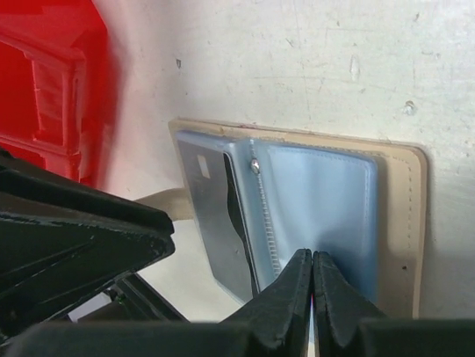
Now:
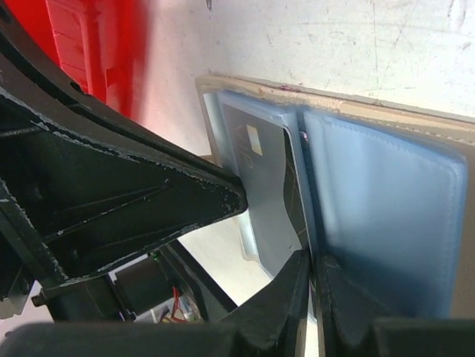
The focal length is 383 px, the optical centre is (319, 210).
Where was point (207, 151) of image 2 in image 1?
[178, 184]
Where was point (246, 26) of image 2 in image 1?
[210, 80]
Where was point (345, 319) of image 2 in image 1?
on the gripper
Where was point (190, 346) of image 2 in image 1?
on the gripper
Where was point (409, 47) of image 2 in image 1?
[328, 92]
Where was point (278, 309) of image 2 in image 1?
on the gripper
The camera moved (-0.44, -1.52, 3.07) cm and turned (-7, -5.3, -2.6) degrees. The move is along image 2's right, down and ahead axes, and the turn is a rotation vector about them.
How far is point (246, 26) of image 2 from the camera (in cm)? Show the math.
Same point in image 1: (210, 80)
Lens distortion: small
With the camera's turn undone = (210, 80) rotated by (7, 5.3, 2.6) degrees = (250, 25)
Shift in x = 250 − 246 = 4 px, too small to triangulate
Depth ≈ 13.6 cm
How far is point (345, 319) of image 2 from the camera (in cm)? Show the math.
Same point in image 1: it moves with the camera, so can't triangulate
Depth ≈ 7.9 cm
